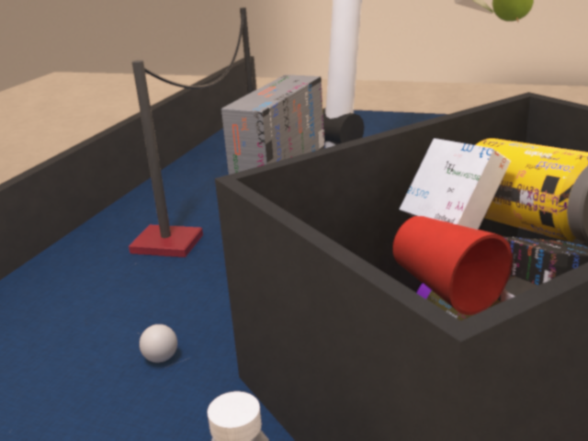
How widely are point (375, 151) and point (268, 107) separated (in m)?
0.179

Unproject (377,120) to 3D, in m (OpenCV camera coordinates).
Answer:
(0.178, -0.214, 1.430)

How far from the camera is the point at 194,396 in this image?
2.162ft

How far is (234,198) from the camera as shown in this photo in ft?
1.839

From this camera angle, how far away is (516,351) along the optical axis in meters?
0.384

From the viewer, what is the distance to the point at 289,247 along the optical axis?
496 mm

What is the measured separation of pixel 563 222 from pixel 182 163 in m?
0.836

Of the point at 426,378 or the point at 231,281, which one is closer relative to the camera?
the point at 426,378

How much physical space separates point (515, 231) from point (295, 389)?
39.7 cm

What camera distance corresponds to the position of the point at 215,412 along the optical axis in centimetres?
38.3

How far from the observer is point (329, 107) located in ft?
3.455

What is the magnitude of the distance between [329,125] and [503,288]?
55.7 cm

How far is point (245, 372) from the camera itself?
65.9 cm

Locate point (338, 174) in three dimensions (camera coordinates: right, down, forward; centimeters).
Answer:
(4.3, -4.5, 64.2)

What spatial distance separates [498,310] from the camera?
377 millimetres

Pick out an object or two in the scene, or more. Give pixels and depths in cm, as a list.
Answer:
- box (456,183): 59.3 cm
- cup (441,257): 52.2 cm
- jar (562,193): 55.5 cm
- ball (158,343): 69.0 cm

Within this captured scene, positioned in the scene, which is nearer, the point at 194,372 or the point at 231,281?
the point at 231,281
